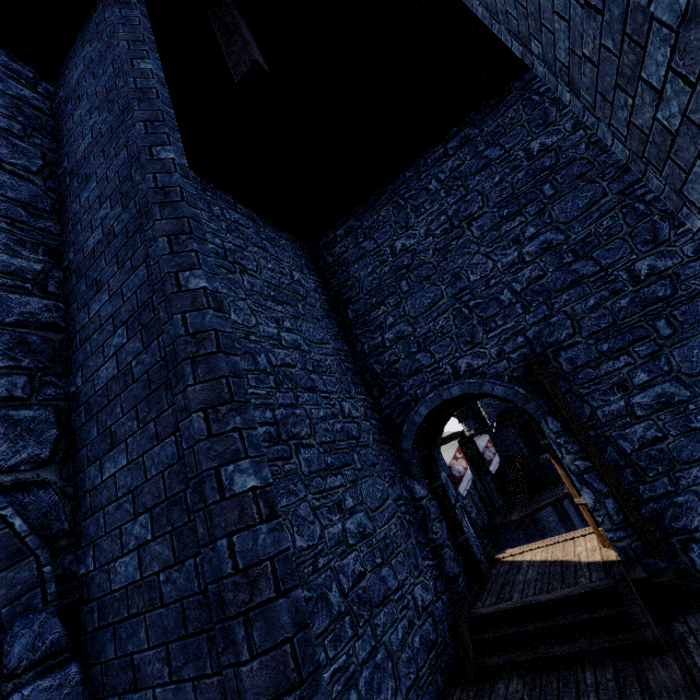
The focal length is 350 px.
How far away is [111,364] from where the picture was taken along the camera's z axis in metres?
2.89

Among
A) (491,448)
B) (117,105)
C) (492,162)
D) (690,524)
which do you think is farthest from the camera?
(491,448)

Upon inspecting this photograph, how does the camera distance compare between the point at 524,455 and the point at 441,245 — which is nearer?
the point at 441,245

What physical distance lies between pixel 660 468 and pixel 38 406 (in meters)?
8.25

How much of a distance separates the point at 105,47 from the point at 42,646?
598 cm

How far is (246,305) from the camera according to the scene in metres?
6.23

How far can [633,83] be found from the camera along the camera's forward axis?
218 cm

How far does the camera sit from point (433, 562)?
689 cm

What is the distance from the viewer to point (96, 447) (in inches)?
110

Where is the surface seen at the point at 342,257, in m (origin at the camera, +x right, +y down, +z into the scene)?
(-0.20, -2.58, 9.76)

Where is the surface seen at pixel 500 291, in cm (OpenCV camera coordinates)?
(318, -124, 741)

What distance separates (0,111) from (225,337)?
4595 mm

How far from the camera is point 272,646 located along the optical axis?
1.74 meters

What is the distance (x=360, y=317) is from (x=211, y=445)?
286 inches

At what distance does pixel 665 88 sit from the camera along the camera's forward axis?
198 cm

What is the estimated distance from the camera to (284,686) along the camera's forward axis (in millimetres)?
1679

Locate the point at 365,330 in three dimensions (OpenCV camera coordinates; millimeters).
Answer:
(408, -493, 9008)

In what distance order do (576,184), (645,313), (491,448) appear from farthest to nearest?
(491,448) > (576,184) > (645,313)

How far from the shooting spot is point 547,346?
22.3 ft

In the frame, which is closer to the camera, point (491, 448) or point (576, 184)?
point (576, 184)

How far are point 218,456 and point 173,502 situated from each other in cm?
46

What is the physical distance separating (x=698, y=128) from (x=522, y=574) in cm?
759
